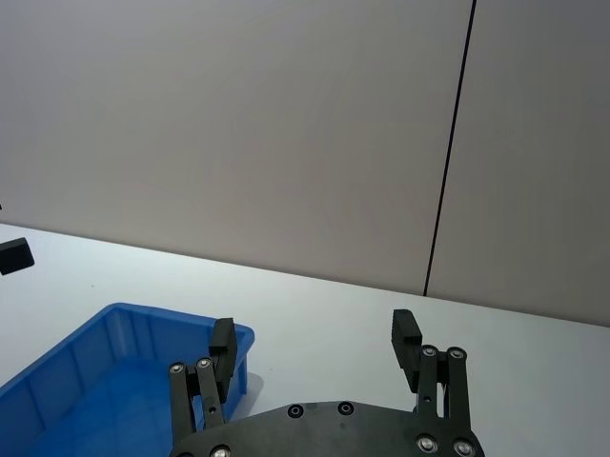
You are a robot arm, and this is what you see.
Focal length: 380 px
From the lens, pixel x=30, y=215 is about 78.0 centimetres away.
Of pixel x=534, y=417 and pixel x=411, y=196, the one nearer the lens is pixel x=534, y=417.
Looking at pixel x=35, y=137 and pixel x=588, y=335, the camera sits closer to pixel x=588, y=335.
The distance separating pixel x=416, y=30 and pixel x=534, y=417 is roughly 46.5 centimetres.
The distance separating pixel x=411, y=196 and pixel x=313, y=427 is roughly 48.7 centimetres.
